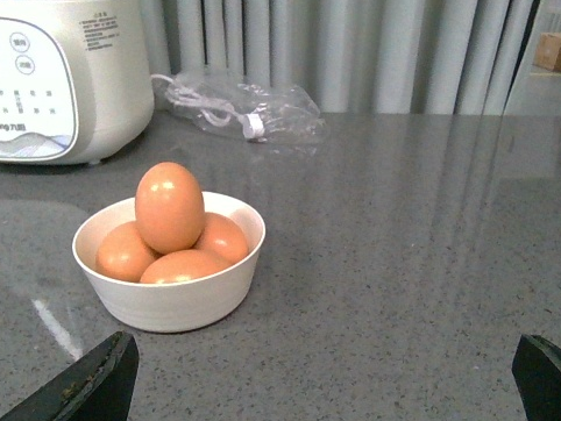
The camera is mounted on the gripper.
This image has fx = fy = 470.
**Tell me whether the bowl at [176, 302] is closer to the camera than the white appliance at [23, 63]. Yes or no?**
yes

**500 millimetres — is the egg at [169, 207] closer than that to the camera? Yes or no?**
yes

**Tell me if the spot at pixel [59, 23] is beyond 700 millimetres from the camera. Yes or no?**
no

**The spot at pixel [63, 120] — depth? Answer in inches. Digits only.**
17.6

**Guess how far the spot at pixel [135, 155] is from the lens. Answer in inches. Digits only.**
21.8

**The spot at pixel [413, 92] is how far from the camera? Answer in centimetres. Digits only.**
74.9

